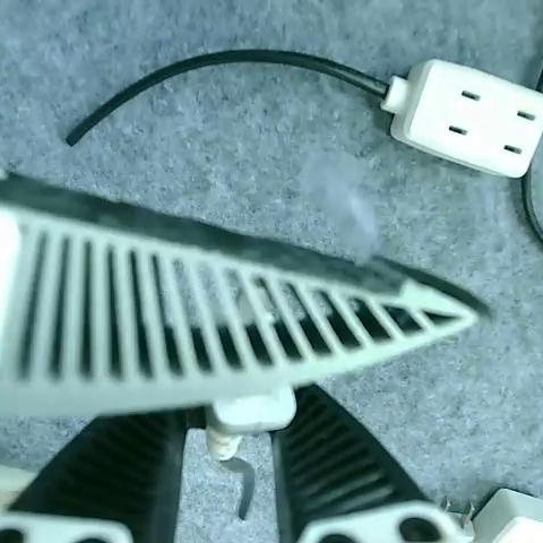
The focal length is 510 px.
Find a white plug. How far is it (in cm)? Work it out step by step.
Pixel: (459, 113)
Endpoints: (389, 89), (539, 141)
Apparent size = sqrt((539 - 389)^2 + (141 - 89)^2) = 159 px
Physical size ≈ 5.6 cm
Depth = focal length * physical size / apparent size = 510 * 5.6 / 159 = 18.0 cm
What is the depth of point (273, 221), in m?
0.208
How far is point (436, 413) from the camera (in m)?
0.242
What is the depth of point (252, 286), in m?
0.064
